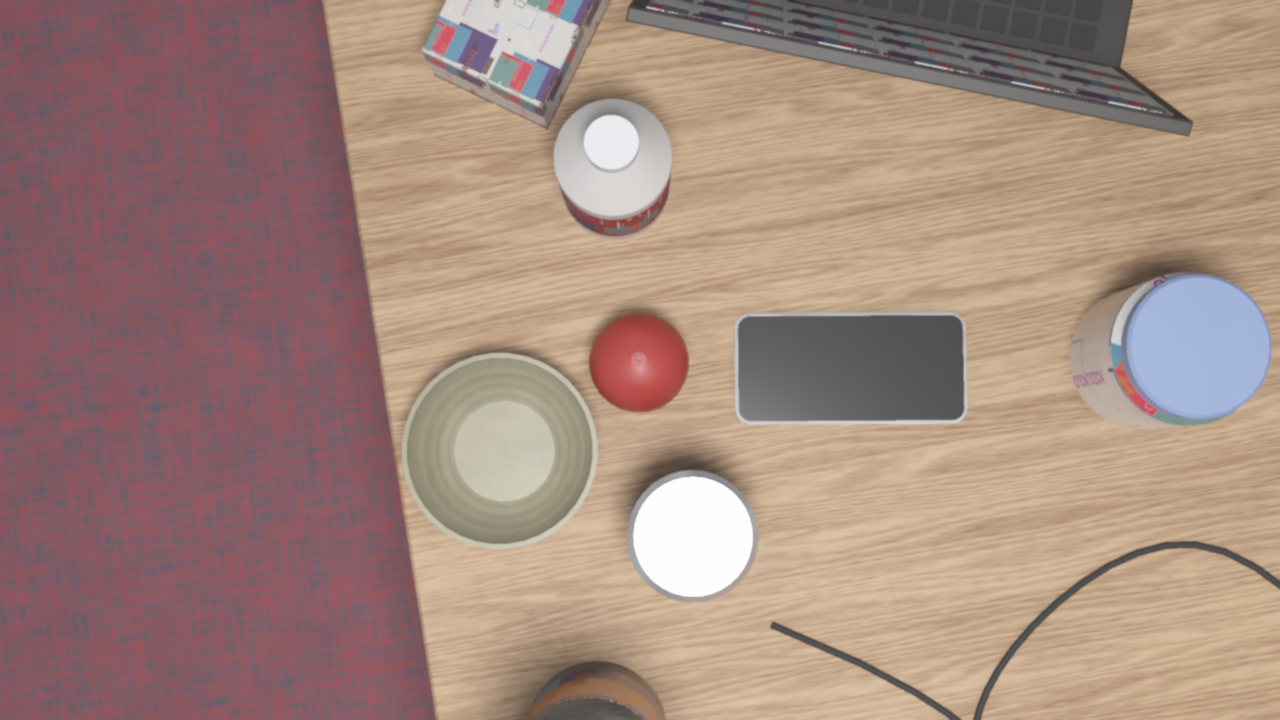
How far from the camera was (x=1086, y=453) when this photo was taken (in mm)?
983

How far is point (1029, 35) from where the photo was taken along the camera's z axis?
98.8cm

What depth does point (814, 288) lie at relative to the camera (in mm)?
991

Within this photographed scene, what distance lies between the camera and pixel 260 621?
160.5 cm

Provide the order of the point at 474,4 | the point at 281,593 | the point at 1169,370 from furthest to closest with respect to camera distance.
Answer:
the point at 281,593
the point at 474,4
the point at 1169,370

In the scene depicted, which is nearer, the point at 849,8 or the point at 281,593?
the point at 849,8

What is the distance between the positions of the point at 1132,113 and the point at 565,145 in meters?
0.310

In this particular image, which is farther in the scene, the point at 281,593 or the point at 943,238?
the point at 281,593

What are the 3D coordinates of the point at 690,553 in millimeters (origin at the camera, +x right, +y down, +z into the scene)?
(28, 108, 870)

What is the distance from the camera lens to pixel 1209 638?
97.5 centimetres

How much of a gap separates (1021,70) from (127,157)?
107.3 centimetres

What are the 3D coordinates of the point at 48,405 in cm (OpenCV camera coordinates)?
(-61.5, 4.7, 162.1)

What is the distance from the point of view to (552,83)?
93.6 centimetres

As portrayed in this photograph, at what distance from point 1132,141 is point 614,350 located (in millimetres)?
362

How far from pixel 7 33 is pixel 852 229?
1069 mm

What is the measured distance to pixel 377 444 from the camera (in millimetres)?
1617

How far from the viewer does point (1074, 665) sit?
974 mm
